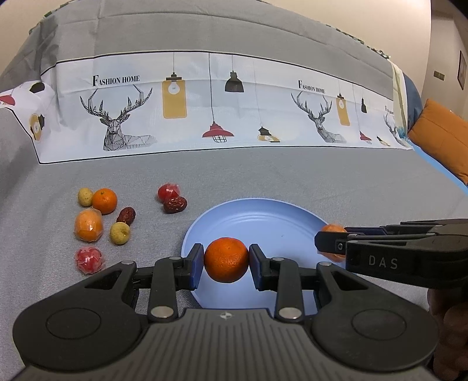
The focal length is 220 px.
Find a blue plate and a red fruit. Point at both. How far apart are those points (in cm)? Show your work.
Blue plate: at (283, 229), depth ~ 28.7 cm
Red fruit: at (169, 191), depth ~ 30.7 cm
Gap across the image ~ 16.7 cm
Depth gap = 30.7 - 28.7 = 2.0 cm
Straight-line distance = sqrt(gap across the image**2 + depth gap**2) = sqrt(16.7**2 + 2.0**2) = 16.8 cm
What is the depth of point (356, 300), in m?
0.060
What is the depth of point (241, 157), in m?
0.459
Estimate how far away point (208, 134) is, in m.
0.516
